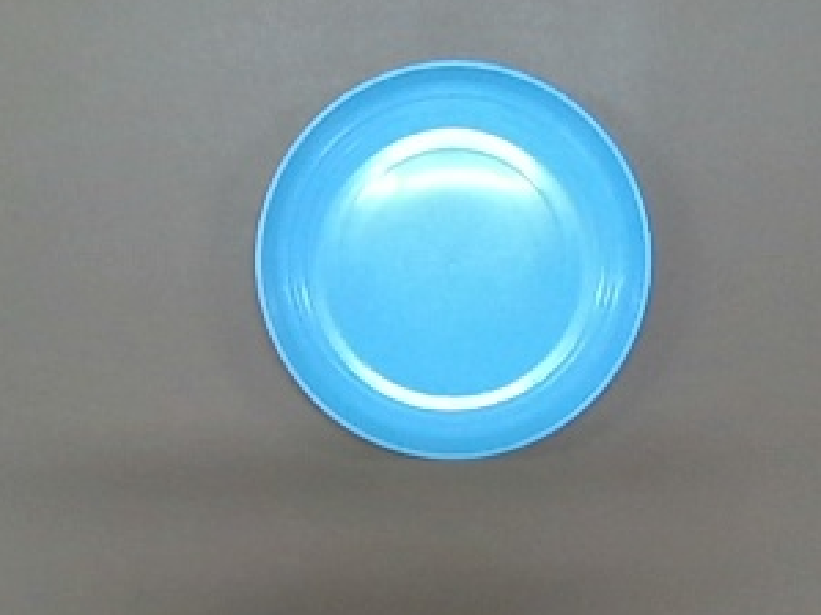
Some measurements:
Would the blue plate make it through a 10 centimeters-wide passage? (yes/no)
no
What is the distance between the camera and the blue plate (cm)?
54.9
